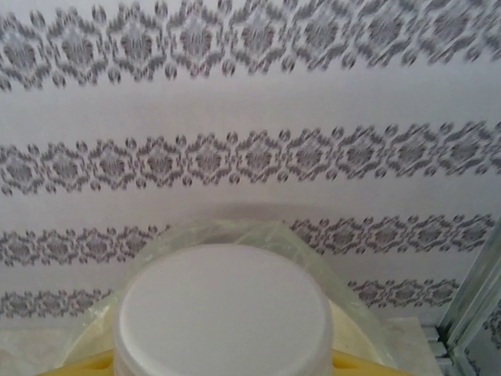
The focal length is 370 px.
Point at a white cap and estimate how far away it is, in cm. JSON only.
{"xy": [224, 328], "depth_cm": 6.5}
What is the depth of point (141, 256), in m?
0.354
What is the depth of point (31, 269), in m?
0.574
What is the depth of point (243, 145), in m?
0.425
